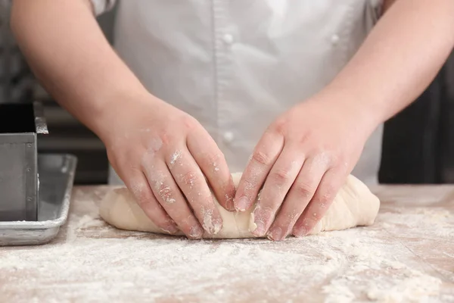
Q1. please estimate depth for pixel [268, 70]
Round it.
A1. around 40 in

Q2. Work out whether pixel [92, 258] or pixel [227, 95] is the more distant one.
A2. pixel [227, 95]

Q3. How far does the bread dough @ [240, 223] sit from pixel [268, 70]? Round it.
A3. around 10 in

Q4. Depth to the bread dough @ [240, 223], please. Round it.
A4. around 33 in

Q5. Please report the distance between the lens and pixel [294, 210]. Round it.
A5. around 32 in

